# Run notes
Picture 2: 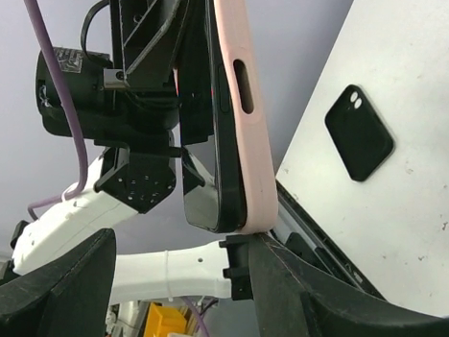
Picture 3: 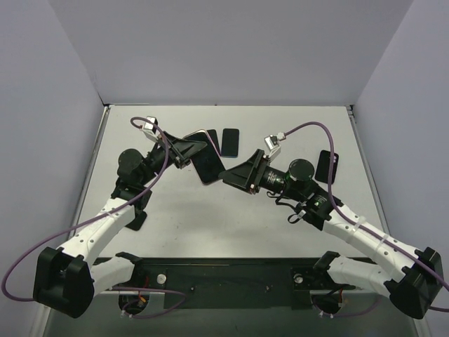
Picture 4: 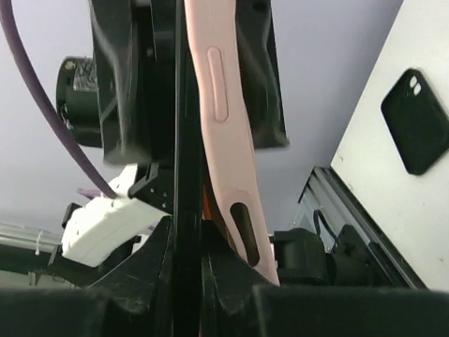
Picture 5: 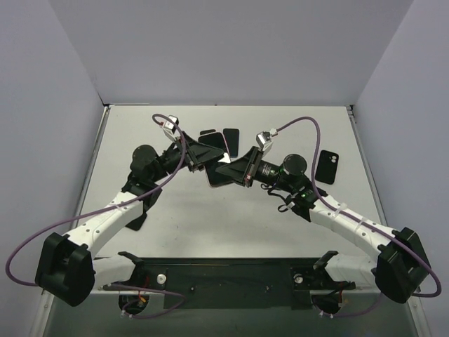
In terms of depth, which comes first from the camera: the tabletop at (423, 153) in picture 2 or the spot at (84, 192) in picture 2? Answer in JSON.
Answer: {"result": "spot at (84, 192) in picture 2"}
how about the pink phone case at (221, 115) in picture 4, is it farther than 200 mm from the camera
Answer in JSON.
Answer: {"result": false}
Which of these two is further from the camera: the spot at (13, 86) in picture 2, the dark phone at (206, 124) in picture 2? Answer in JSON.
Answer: {"result": "spot at (13, 86) in picture 2"}
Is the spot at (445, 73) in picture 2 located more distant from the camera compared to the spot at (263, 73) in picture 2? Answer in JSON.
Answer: {"result": false}
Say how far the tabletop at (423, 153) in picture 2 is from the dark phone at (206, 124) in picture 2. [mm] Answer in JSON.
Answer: {"result_mm": 391}
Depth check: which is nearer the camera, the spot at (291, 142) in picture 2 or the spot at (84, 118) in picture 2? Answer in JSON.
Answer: {"result": "spot at (84, 118) in picture 2"}
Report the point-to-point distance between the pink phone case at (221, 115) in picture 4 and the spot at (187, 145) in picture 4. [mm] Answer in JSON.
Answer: {"result_mm": 13}
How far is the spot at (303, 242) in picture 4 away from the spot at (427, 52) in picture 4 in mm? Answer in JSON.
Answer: {"result_mm": 306}
